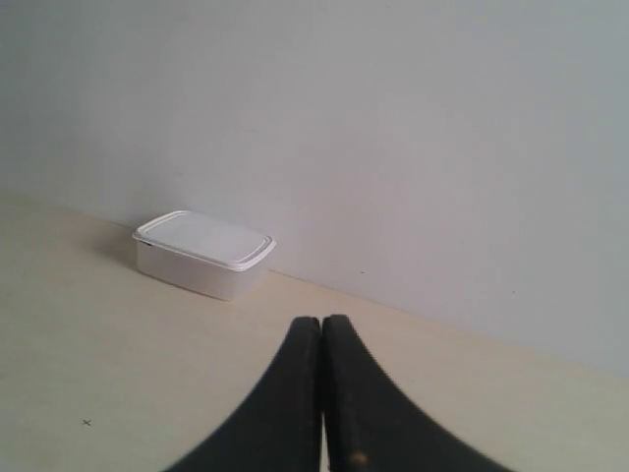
Taking the spot at (507,432) as the reference, how far behind it is the container at (203,254) in depth?
[A] 8.1 inches [B] 3.6 inches [C] 5.4 inches
C
How far back is the spot at (507,177) relative to the spot at (203,367), as seen by the camera?
[A] 3.5 inches [B] 2.3 inches
A
i need the depth for the spot at (565,244)
[A] 47.0 inches [B] 25.5 inches
B
If I drew a straight line from the spot at (503,71) to the container at (203,254), how long would it be?
[A] 18.1 inches [B] 9.4 inches
A
Can you tell how far the spot at (503,71) is from the camera?
[A] 7.8 inches [B] 41.4 inches [C] 13.6 inches [D] 23.7 inches
D
The spot at (156,290) — depth?
[A] 14.8 inches [B] 26.9 inches
B
